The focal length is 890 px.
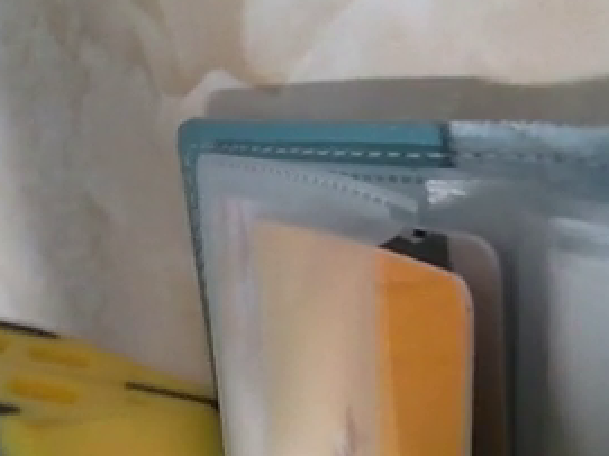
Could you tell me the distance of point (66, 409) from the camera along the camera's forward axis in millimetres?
124

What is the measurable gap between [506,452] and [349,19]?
0.055 meters

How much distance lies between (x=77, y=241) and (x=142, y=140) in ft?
0.133

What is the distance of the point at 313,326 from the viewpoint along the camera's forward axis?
0.355ft

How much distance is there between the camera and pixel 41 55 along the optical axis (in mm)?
191

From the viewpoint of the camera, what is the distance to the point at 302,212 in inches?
4.34

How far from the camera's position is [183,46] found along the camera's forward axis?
14.3cm

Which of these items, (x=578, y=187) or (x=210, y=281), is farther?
(x=210, y=281)

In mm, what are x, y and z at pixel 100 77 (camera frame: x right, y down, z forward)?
(-36, -26, 170)

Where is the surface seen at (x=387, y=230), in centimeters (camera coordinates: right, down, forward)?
(0.9, 0.0, 9.8)

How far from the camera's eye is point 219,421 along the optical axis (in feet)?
0.461

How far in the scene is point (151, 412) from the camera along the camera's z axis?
131mm

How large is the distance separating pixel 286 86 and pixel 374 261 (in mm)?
37

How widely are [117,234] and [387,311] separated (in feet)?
0.306

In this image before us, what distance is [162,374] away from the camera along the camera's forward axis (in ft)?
0.497

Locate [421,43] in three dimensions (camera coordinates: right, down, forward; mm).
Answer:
(13, -20, 100)

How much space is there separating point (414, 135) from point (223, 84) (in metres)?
0.043

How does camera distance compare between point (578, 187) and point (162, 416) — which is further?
point (162, 416)

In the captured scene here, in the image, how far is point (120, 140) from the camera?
0.548 ft
